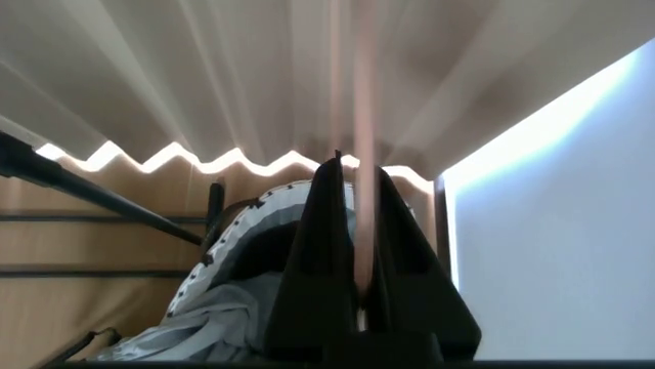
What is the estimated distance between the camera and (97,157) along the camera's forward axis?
0.990 m

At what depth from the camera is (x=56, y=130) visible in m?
0.793

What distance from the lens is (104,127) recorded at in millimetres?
814

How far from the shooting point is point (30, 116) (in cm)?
71.3

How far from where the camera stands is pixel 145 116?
0.804 metres

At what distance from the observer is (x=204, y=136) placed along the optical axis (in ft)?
3.023

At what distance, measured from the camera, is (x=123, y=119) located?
2.607 ft

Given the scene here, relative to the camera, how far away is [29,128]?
2.464 ft
